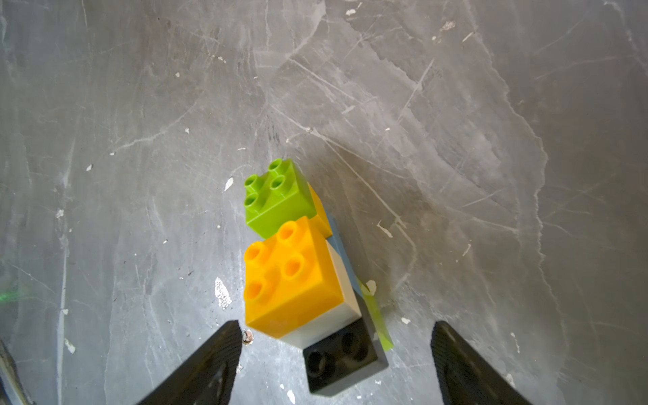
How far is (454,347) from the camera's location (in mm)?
77

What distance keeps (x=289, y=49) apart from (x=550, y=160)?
212mm

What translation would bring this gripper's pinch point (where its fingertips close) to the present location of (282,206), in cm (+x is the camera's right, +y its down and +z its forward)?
(-2.5, -5.0, 1.5)

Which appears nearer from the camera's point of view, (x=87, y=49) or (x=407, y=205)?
(x=407, y=205)

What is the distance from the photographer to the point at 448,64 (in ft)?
0.562

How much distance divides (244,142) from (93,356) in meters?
0.214

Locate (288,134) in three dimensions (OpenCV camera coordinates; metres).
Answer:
(-0.036, -0.053, 0.185)

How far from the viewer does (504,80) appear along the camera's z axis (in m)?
0.165

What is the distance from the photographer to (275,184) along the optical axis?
0.380 ft

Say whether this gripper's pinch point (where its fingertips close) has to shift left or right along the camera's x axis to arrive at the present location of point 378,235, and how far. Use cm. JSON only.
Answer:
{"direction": "right", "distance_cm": 3.3}

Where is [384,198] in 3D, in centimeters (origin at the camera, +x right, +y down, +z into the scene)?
(3.9, -0.4, 16.9)

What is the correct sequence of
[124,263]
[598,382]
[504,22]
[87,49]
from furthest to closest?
1. [87,49]
2. [124,263]
3. [504,22]
4. [598,382]

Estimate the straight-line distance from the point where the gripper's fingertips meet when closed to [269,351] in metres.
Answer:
0.105

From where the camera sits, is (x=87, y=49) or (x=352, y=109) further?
(x=87, y=49)

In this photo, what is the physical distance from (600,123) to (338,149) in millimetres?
180

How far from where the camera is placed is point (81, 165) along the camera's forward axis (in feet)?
0.695

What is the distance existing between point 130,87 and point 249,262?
0.764ft

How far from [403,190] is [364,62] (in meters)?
0.100

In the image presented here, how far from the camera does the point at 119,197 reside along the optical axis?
20.3 centimetres

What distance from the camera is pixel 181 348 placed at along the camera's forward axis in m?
0.181

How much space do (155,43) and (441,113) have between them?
26.2 cm

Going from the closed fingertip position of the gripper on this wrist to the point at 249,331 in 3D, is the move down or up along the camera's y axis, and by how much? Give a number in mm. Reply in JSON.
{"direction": "down", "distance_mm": 42}

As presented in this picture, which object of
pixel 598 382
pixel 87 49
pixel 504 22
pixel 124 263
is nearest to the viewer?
pixel 598 382

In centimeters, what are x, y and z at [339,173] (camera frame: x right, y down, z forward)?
(0.5, -2.2, 17.6)

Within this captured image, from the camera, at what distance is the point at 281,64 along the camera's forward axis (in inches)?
7.50

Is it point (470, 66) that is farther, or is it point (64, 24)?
point (64, 24)

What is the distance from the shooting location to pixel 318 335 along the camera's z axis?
3.60 inches
